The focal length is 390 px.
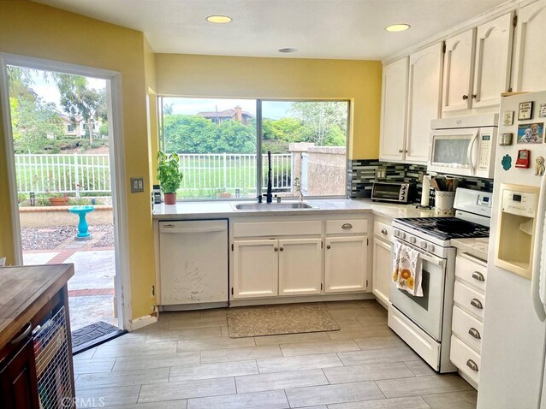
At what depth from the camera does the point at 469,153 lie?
2.53 meters

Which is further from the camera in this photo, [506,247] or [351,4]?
[351,4]

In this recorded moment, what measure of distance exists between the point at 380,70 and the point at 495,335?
2.95 meters

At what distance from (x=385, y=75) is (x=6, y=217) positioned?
349 centimetres

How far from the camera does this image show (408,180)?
4.07 metres

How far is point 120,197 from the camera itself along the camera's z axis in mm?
2961

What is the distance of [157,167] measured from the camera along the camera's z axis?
3730mm

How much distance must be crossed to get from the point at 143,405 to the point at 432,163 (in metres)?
2.59

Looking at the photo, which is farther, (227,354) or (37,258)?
(37,258)

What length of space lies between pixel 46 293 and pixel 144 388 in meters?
1.23

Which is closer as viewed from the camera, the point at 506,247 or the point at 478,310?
the point at 506,247

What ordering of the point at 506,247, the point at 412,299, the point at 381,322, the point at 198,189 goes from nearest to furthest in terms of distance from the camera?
the point at 506,247 → the point at 412,299 → the point at 381,322 → the point at 198,189

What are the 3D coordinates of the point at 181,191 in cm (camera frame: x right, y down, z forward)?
(-95, -14, 401)

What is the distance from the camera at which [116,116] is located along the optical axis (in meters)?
2.87

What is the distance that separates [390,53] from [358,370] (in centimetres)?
283

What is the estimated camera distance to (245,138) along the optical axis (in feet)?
13.4

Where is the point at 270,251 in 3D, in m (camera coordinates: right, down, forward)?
(-0.02, 0.43, 3.50)

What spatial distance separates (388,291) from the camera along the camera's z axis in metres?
3.35

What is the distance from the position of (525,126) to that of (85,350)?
3.06 meters

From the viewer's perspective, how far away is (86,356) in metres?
2.72

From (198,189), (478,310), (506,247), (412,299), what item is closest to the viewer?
(506,247)

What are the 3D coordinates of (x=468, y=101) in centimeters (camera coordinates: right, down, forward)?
(138, -73, 272)

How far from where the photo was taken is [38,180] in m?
3.25
